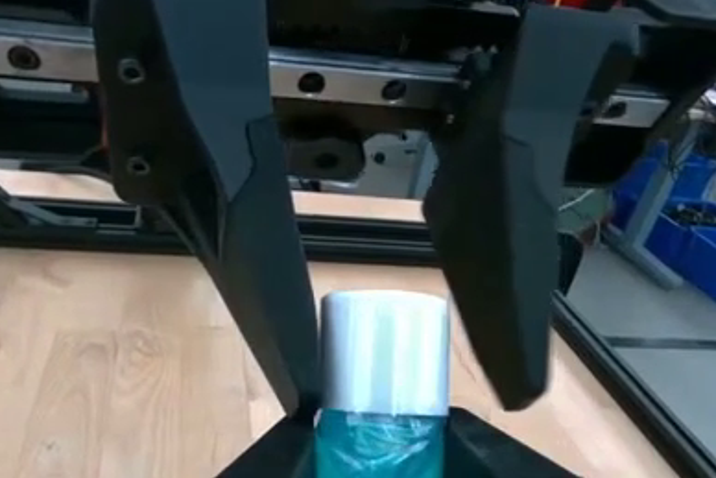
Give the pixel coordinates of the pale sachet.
I can't find the pale sachet in this picture.
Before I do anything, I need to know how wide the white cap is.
About 0.8 inches.
